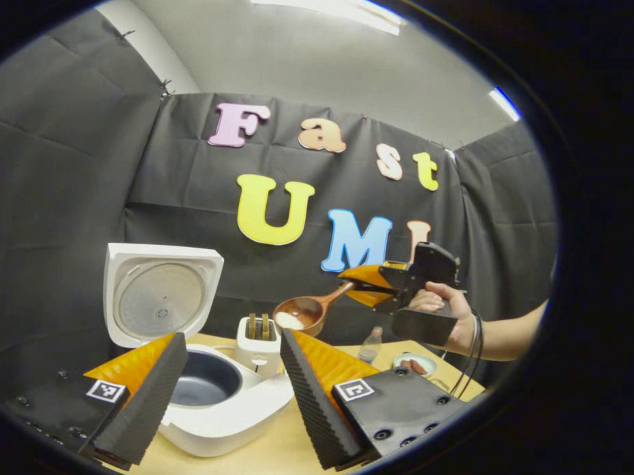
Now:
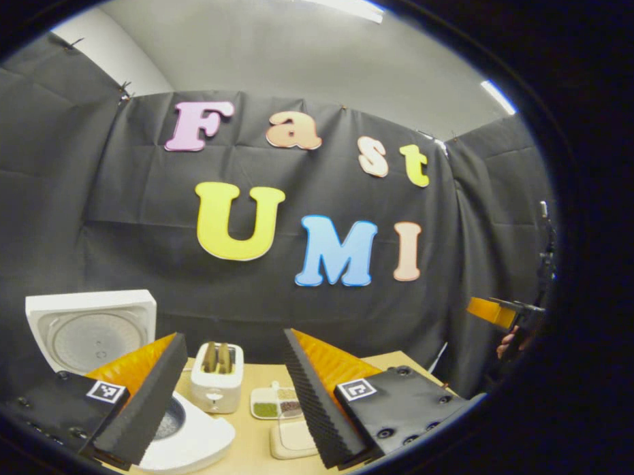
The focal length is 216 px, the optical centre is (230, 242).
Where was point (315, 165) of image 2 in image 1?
[340, 165]
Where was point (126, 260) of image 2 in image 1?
[166, 241]
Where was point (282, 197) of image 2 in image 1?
[312, 191]
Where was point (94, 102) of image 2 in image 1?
[141, 94]
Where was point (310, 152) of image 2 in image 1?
[336, 155]
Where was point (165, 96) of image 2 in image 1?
[205, 96]
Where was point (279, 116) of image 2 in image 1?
[309, 121]
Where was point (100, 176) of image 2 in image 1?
[144, 163]
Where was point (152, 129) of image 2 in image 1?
[195, 125]
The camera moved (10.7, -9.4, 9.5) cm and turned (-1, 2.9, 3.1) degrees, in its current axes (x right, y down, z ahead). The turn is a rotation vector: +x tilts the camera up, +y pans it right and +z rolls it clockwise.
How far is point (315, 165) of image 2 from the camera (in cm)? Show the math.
In image 1: (340, 165)
Lens distortion: too large to triangulate
Estimated depth ≈ 85.4 cm
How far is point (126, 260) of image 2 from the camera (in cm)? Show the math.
In image 1: (166, 241)
Lens distortion: too large to triangulate
Estimated depth ≈ 85.7 cm
